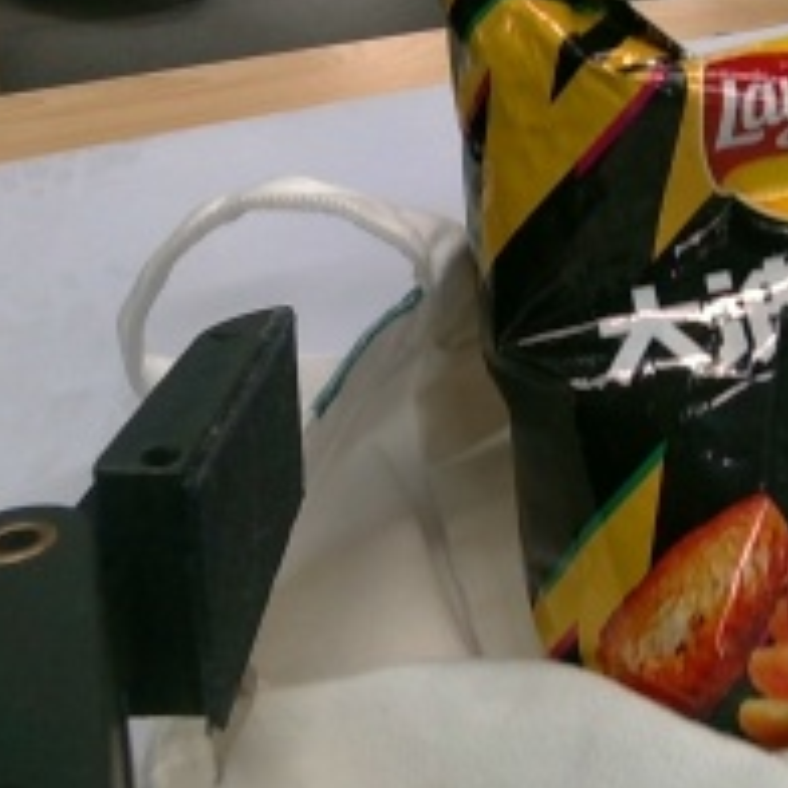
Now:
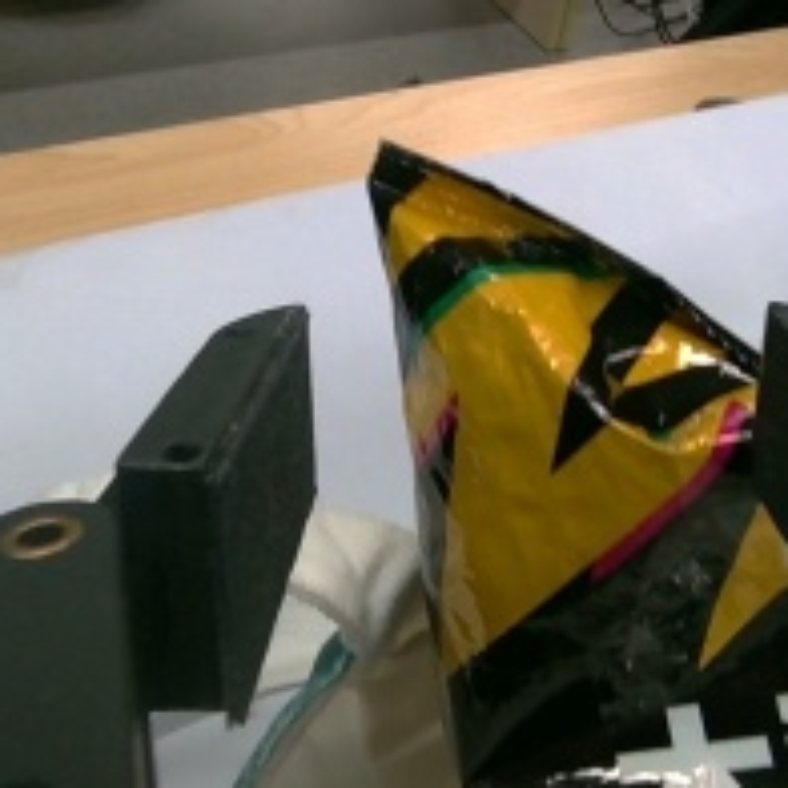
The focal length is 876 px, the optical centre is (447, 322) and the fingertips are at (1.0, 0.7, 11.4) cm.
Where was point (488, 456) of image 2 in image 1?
[510, 102]
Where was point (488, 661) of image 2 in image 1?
[512, 249]
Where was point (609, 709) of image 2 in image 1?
[587, 295]
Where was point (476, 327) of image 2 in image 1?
[501, 24]
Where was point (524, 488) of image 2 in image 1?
[533, 119]
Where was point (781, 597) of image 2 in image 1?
[706, 207]
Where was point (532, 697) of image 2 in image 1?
[539, 282]
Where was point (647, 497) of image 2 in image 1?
[610, 109]
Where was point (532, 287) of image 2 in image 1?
[541, 2]
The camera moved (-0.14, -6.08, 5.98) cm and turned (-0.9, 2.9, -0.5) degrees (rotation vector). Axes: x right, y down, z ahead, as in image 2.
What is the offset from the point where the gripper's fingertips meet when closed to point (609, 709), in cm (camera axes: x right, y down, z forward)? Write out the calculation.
In image 1: (587, 295)
Lens distortion: small
Without the rotation = (587, 295) rotated by (0.9, -2.9, 0.5) degrees = (542, 282)
Shift in y = 282 - 709 = -427 px
Pixels from centre = 282 - 322 = -40 px
Depth = (focal length * move down - pixels from centre * move ahead) / shift = (876 * (-6.08) - (-40) * 5.98) / (-427) = (-5326.08 - (-239.2)) / (-427) = -5086.88 / (-427) = 11.9 cm
Right of the camera = (x - centre x) * depth / focal length = (609 - 447) * 11.9 / 876 = 2.2 cm
Down from the camera = (y - centre y) * depth / focal length = (709 - 322) * 11.9 / 876 = 5.3 cm
From the fingertips = (right, down, depth) - fingertips = (2.2, 5.3, 11.9) - (1.0, 0.7, 11.4) = (1.2, 4.6, 0.5) cm
Is that point where the fingertips would close? no
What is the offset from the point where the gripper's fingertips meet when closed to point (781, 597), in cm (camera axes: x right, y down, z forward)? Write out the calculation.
In image 1: (706, 207)
Lens distortion: small
Without the rotation = (706, 207) rotated by (0.9, -2.9, 0.5) degrees = (660, 197)
Shift in y = 197 - 597 = -400 px
Pixels from centre = 197 - 322 = -125 px
Depth = (focal length * move down - pixels from centre * move ahead) / shift = (876 * (-6.08) - (-125) * 5.98) / (-400) = (-5326.08 - (-747.5)) / (-400) = -4578.58 / (-400) = 11.4 cm
Right of the camera = (x - centre x) * depth / focal length = (781 - 447) * 11.4 / 876 = 4.3 cm
Down from the camera = (y - centre y) * depth / focal length = (597 - 322) * 11.4 / 876 = 3.6 cm
From the fingertips = (right, down, depth) - fingertips = (4.3, 3.6, 11.4) - (1.0, 0.7, 11.4) = (3.3, 2.9, 0.0) cm
Is that point where the fingertips would close? no
